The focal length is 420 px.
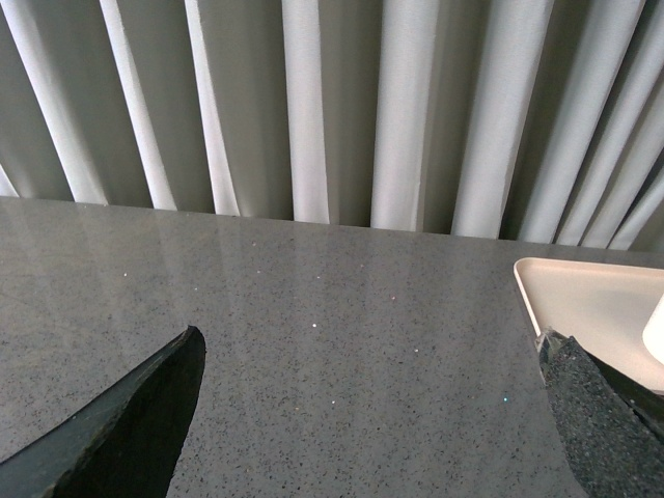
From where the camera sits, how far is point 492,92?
0.533 m

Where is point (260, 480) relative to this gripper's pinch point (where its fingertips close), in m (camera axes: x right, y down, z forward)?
(-0.064, 0.154, 0.218)

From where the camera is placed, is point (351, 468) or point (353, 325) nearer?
point (351, 468)

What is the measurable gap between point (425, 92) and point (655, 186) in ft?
1.154

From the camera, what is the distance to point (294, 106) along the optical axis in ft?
1.905

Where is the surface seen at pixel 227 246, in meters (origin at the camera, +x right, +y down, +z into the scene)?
(-0.156, -0.014, 0.623)

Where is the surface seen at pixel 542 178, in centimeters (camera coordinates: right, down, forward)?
(30.6, -11.1, 59.8)

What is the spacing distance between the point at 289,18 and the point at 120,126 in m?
0.358

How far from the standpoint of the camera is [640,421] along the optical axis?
0.070 meters

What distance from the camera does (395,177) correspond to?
0.623m

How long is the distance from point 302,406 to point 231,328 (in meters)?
0.135

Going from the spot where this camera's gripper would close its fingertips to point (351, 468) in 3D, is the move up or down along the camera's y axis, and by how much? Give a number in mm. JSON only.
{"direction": "down", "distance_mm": 149}

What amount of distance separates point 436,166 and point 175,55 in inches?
16.27

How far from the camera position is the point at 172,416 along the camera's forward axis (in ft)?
0.275

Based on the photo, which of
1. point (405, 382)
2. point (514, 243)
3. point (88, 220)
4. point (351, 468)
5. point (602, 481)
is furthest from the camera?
point (88, 220)

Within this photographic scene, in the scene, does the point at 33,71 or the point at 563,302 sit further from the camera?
the point at 33,71

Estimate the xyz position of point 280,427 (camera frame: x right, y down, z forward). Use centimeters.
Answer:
(-4.4, 15.0, 35.8)

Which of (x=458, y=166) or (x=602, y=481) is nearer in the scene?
(x=602, y=481)

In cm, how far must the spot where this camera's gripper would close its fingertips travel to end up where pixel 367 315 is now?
39.0

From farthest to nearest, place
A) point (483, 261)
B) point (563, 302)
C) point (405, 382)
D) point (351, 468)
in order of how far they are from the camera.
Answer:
point (483, 261) > point (563, 302) > point (405, 382) > point (351, 468)

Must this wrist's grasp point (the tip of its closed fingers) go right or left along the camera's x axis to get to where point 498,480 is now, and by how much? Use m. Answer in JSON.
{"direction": "right", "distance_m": 0.123}

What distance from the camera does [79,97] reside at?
25.18 inches

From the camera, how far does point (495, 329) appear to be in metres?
0.469

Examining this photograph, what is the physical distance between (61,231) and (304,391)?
51.2 cm

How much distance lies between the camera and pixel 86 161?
68.9 cm

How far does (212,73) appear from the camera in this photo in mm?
551

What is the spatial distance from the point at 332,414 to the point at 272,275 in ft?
0.768
